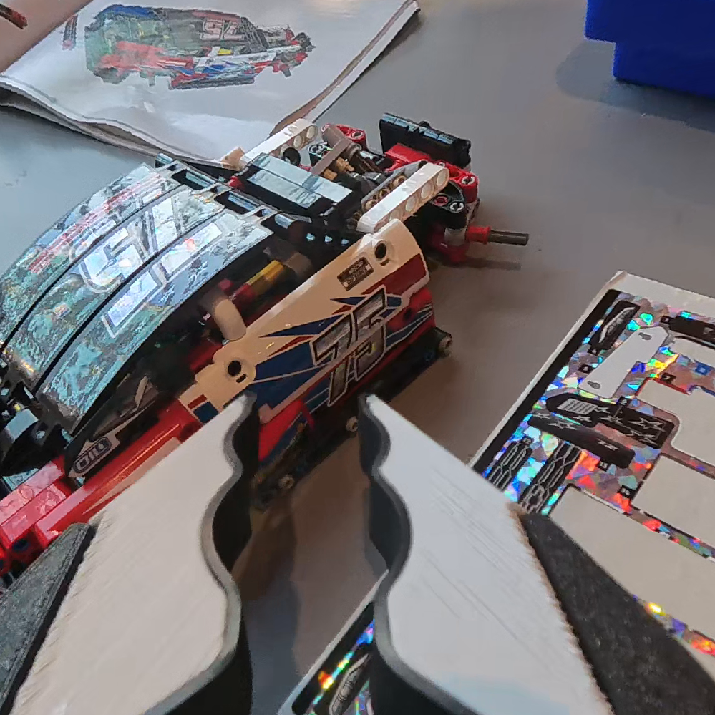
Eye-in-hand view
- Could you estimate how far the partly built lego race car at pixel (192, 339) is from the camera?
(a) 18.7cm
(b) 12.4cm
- (a) 18.7cm
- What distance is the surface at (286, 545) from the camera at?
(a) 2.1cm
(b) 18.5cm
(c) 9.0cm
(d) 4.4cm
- (b) 18.5cm
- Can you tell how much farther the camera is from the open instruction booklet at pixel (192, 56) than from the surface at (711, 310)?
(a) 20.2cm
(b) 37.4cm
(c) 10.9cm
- (a) 20.2cm
